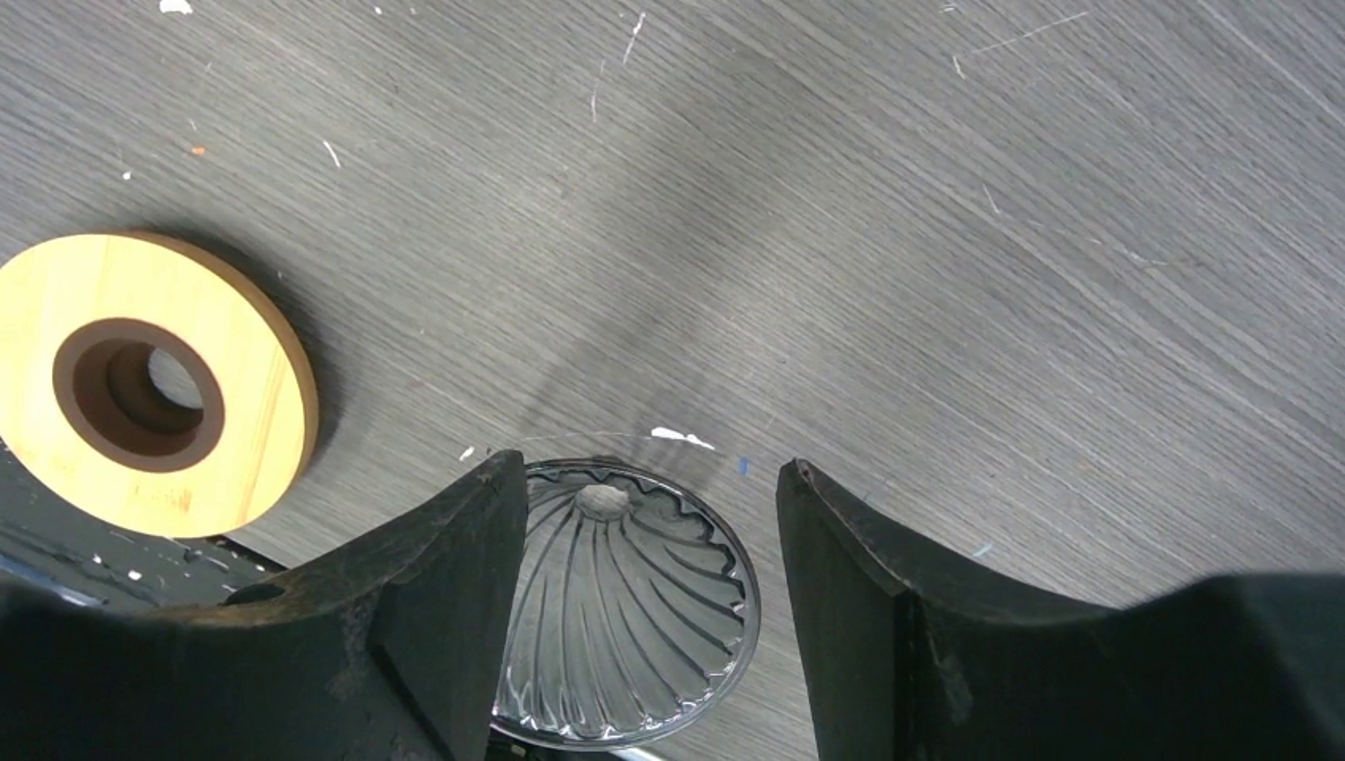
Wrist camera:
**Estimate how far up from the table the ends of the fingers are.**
I'd estimate 12.3 centimeters.

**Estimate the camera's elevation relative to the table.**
The camera is at 25.6 centimeters.

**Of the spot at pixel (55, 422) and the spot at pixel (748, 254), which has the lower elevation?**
The spot at pixel (748, 254) is lower.

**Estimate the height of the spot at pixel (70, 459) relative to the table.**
It's 2.7 centimeters up.

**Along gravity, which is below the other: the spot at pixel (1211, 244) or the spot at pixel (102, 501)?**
It's the spot at pixel (1211, 244).

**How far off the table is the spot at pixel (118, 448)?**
Its height is 2.7 centimeters.

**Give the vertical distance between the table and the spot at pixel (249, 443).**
It's 2.6 centimeters up.

